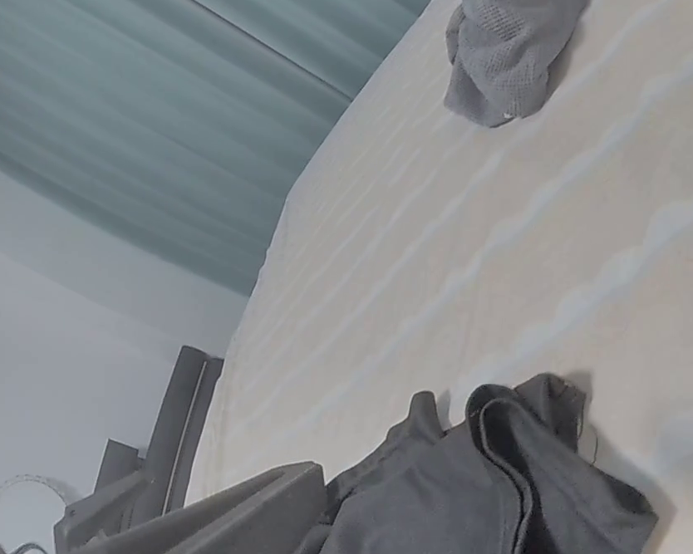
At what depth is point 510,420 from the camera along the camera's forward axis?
16.0cm

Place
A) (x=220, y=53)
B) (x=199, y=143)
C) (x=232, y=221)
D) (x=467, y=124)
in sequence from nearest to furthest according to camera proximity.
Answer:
1. (x=467, y=124)
2. (x=220, y=53)
3. (x=199, y=143)
4. (x=232, y=221)

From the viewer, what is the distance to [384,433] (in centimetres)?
28.6

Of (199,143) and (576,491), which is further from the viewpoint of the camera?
(199,143)

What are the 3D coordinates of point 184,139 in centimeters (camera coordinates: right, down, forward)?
(-77.2, -60.4, 199.8)

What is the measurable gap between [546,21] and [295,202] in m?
1.14

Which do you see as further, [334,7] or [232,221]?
[232,221]

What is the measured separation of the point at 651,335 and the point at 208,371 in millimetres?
2688

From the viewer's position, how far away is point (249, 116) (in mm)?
1834

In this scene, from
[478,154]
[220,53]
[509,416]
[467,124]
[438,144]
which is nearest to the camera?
[509,416]

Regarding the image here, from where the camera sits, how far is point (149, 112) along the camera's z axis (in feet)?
6.27

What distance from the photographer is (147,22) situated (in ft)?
5.17

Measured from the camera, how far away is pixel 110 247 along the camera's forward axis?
2.61 meters

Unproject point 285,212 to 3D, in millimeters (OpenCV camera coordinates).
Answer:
(-214, -218, 1532)

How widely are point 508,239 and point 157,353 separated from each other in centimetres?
274.1

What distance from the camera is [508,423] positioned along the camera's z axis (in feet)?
0.53

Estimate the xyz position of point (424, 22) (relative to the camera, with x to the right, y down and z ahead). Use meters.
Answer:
(0.155, -0.626, 0.959)

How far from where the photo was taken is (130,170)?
220.8 cm

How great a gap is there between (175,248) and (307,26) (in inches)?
62.51

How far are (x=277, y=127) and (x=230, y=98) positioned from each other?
0.762 ft

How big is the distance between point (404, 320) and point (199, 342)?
8.227 ft

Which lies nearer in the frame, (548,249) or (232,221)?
(548,249)

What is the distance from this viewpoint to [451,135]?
395mm
